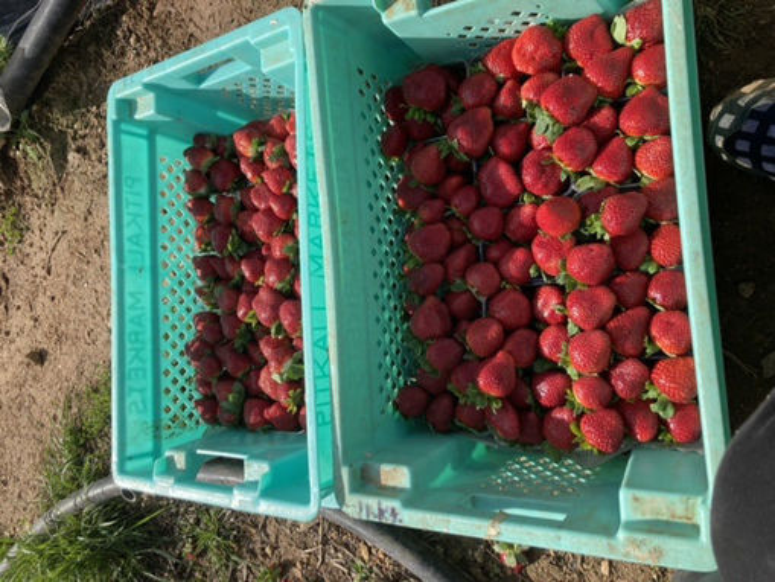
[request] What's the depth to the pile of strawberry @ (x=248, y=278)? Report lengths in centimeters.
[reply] 133.4 centimeters
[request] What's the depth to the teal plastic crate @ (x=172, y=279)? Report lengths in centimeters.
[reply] 139.3 centimeters
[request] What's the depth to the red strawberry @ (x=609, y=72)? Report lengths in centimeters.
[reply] 111.0 centimeters
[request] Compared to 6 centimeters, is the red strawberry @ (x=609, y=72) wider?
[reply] no
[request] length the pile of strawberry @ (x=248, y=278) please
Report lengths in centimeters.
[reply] 38.8 centimeters
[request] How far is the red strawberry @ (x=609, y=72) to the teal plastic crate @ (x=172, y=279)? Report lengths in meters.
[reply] 0.636 meters
